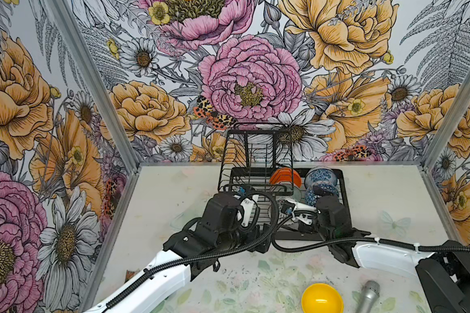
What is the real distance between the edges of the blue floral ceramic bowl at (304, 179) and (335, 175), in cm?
11.3
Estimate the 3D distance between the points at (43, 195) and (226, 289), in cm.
53.9
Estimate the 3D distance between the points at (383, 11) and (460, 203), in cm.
68.0
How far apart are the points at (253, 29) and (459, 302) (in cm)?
83.2
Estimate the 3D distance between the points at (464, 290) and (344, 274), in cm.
46.1
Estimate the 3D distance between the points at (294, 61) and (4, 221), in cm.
85.0
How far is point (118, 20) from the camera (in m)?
0.864
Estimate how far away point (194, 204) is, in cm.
112.1
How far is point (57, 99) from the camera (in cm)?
83.3
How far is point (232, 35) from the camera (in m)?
0.904
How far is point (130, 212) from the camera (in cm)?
110.0
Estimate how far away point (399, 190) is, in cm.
117.2
